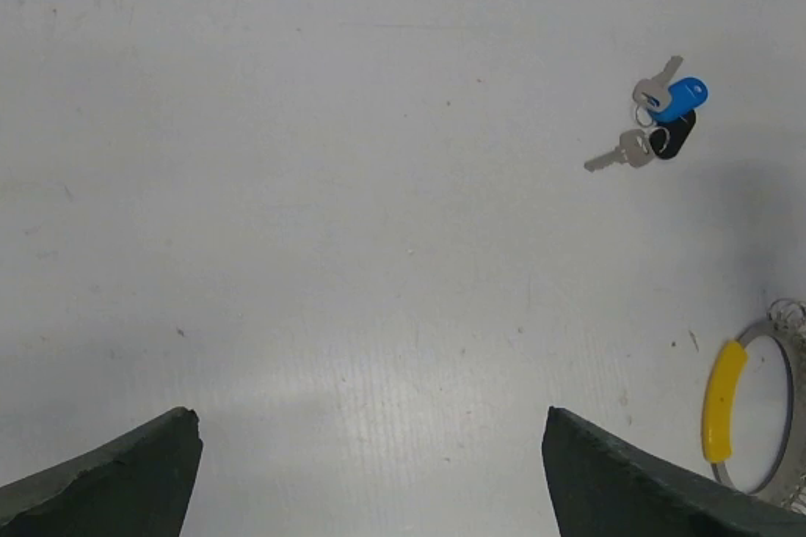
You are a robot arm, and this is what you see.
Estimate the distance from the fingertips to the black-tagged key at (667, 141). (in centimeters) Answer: About 34.0 centimeters.
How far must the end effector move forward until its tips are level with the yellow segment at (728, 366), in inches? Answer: Approximately 6.1 inches.
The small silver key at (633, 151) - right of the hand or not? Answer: Yes.
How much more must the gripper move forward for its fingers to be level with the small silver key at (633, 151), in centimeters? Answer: 26.2 centimeters or so.
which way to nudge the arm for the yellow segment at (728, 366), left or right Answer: It's right for the yellow segment at (728, 366).
